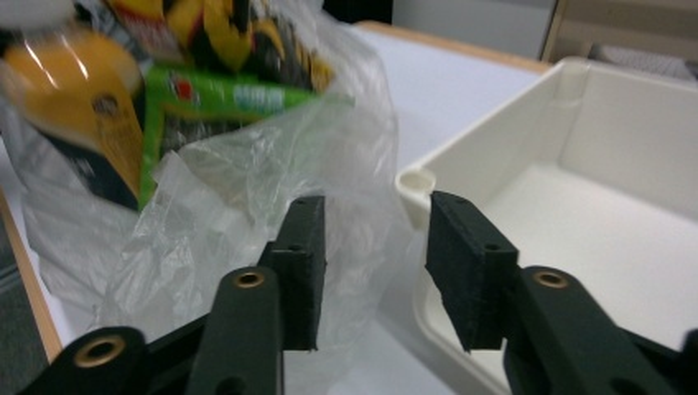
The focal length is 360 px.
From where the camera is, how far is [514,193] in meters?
0.267

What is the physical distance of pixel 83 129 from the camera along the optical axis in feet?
0.570

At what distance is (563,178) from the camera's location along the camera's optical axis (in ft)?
0.911

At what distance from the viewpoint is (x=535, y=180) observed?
0.908 ft

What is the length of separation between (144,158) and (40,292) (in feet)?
0.387

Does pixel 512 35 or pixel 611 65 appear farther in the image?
pixel 611 65

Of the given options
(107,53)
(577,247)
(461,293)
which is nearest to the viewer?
(461,293)

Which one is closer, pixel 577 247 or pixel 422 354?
pixel 422 354

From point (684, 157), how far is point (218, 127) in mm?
287

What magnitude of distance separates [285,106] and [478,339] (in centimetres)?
12.7

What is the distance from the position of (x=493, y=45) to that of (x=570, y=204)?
136.9cm

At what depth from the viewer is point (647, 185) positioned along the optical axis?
248mm

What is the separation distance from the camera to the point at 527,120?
0.242 meters

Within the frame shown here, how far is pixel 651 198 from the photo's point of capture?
0.818 feet

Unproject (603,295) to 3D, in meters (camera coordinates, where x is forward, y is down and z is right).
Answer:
(0.202, 0.055, 0.146)

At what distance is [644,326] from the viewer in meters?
0.187

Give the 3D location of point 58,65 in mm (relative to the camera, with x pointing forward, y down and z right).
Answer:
(163, -61, -133)
